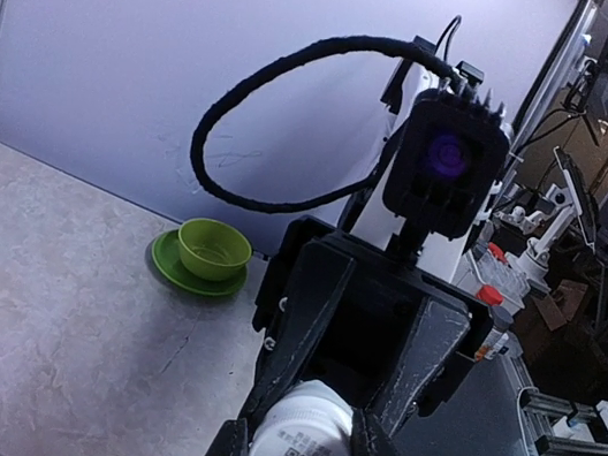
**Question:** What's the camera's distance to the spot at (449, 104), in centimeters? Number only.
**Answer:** 11.6

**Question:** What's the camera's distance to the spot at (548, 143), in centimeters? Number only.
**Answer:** 64.0

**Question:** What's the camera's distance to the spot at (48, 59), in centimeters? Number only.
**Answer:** 63.4

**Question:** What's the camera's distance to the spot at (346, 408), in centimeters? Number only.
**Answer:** 9.5

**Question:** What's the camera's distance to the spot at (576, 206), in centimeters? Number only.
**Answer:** 58.0

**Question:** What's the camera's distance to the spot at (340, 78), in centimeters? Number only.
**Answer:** 64.7

